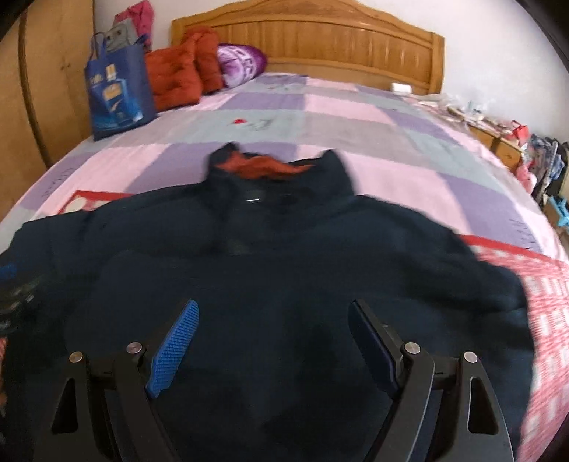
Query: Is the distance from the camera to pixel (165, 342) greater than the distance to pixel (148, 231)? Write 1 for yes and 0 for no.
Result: 0
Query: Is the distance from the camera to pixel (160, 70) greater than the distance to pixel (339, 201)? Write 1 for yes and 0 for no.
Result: 1
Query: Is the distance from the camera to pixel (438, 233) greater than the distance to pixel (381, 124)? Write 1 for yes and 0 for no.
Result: 0
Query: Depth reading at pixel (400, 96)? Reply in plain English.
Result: 114.0cm, roughly.
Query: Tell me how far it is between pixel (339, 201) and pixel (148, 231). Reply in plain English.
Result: Roughly 22.3cm in a straight line.
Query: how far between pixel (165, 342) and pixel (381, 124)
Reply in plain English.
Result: Somewhere around 74.4cm.
